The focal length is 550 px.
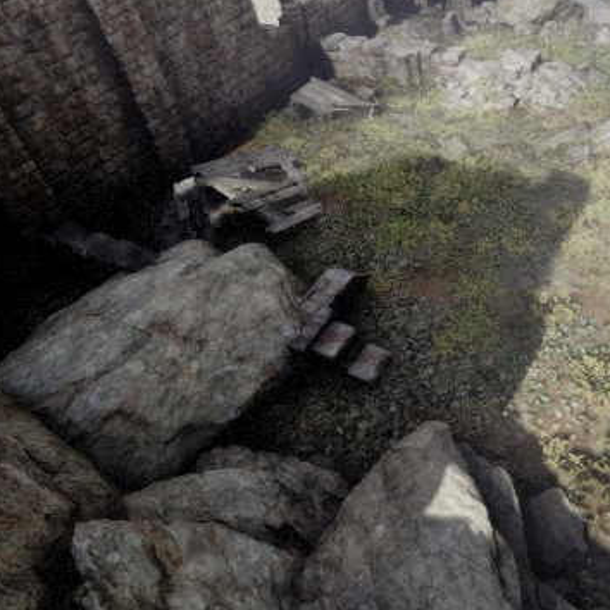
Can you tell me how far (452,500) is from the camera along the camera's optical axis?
26.5 feet

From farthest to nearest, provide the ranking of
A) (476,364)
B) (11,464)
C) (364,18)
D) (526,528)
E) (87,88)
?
(364,18)
(87,88)
(476,364)
(11,464)
(526,528)

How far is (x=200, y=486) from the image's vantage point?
977 centimetres

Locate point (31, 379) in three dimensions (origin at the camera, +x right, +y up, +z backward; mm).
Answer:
(-5435, -1421, -12285)

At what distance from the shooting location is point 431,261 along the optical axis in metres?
13.7

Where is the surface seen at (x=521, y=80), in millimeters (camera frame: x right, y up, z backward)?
(8022, 8340, -18788)

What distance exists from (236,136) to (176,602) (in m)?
18.2

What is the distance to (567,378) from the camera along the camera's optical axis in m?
10.5

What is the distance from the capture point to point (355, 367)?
1182 centimetres

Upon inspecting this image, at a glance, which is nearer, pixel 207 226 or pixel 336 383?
pixel 336 383

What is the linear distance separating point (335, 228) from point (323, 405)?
19.9 ft

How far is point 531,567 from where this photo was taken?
7.71m

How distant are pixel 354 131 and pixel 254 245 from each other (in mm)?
8729

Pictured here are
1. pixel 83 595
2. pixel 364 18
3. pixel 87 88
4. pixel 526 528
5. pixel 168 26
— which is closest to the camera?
pixel 83 595

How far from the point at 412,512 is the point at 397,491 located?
0.47m

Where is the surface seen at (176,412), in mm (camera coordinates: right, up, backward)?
(-2430, -2036, -11585)

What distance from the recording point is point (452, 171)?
16.1 meters

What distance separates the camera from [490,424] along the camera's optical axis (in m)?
10.3

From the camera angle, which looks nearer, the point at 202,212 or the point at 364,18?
the point at 202,212

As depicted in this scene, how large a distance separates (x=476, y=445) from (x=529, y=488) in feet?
3.84

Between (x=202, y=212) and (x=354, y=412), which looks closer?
(x=354, y=412)

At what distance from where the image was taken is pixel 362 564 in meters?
7.83

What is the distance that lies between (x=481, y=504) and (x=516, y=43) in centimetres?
2170
